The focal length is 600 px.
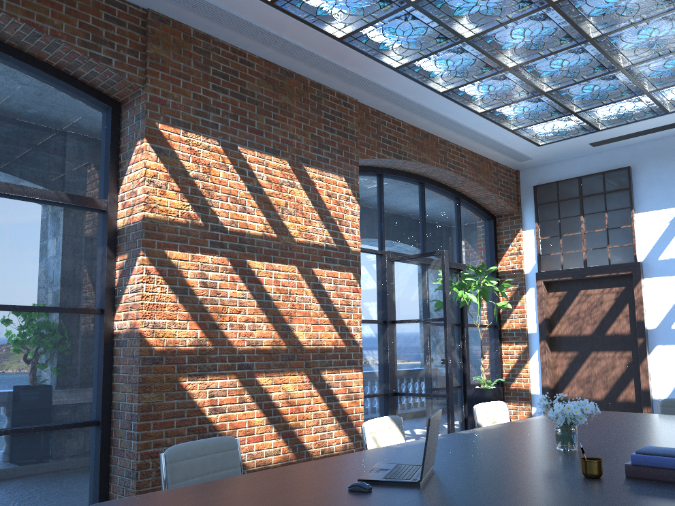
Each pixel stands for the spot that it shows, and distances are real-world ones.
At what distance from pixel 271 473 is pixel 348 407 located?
10.2ft

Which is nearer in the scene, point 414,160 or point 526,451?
point 526,451

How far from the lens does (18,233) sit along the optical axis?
426cm

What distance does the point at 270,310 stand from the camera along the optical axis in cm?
522

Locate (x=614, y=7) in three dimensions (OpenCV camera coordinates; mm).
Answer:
(2176, -1927, 4816)

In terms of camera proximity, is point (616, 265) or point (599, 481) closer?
point (599, 481)

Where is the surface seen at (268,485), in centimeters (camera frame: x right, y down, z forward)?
(-29, 98, 251)

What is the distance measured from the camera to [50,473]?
13.8 ft

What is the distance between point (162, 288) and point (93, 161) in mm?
1172

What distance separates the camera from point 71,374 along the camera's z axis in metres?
4.40

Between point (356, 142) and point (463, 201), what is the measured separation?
284 centimetres

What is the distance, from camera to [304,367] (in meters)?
5.43

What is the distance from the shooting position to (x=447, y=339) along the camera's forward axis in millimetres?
6521

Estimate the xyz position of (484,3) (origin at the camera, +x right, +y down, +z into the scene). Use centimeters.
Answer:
(113, -193, 473)

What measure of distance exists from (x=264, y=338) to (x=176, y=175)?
1.53 m

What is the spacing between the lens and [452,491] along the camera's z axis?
2359mm

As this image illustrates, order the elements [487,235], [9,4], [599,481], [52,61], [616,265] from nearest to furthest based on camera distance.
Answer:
[599,481], [9,4], [52,61], [616,265], [487,235]

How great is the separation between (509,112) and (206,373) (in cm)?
449

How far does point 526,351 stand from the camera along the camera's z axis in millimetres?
8616

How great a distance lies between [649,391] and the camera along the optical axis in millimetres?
7417

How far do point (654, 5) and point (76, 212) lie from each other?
475 centimetres

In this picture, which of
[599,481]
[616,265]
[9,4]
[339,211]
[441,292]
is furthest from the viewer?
[616,265]

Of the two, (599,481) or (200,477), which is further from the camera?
(200,477)
